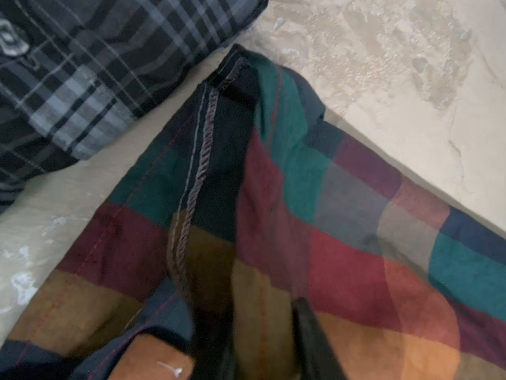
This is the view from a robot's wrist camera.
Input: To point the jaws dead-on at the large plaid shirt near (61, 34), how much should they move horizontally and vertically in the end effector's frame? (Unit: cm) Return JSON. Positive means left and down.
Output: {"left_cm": 7.6, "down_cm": -8.5}
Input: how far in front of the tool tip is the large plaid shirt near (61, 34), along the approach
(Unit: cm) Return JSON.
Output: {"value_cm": 4.7}
